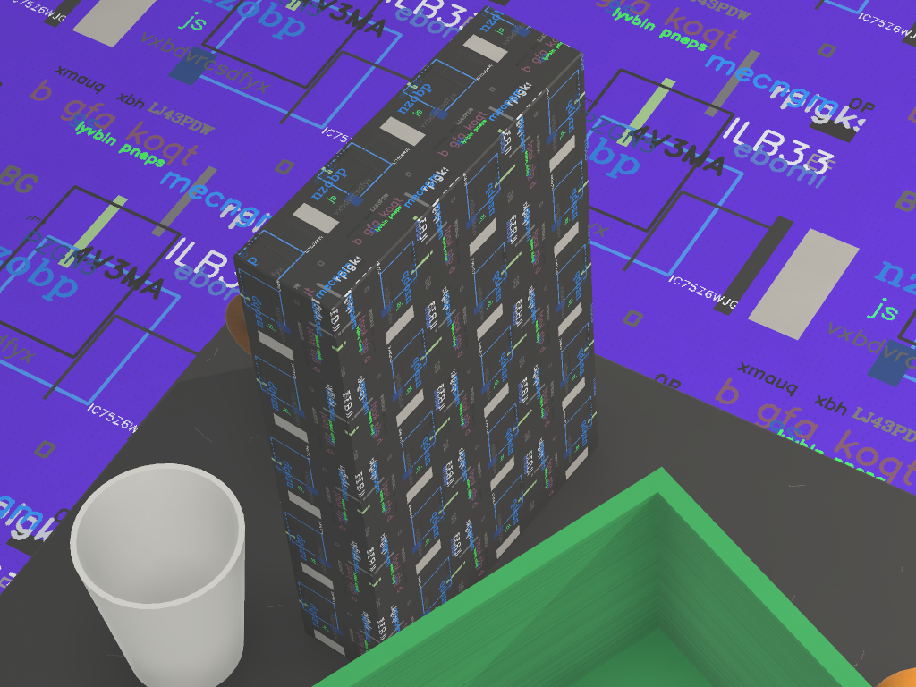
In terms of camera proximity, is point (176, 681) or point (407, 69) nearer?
point (176, 681)

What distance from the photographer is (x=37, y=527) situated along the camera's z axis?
2543mm

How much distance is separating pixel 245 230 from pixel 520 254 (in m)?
1.49

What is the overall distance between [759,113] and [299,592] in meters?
1.52

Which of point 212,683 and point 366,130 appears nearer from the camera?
point 366,130

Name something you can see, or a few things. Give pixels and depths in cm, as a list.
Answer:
- box (428, 333): 123.8 cm

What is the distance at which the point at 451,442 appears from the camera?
1.31 m

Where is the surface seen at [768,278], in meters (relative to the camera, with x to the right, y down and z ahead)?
(0.295, -0.062, 2.670)

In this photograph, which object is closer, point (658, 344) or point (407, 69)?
point (658, 344)

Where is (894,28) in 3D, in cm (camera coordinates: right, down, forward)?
(44.4, -32.1, 286.3)

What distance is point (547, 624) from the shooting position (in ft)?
4.33

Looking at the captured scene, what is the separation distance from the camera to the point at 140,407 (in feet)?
8.60

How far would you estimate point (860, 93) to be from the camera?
2810 mm

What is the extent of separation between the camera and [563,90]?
1.24 metres

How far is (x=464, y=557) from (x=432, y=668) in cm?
11.6

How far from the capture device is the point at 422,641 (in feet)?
4.13

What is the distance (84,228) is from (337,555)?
4.902 feet

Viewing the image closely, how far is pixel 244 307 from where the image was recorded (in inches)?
47.29
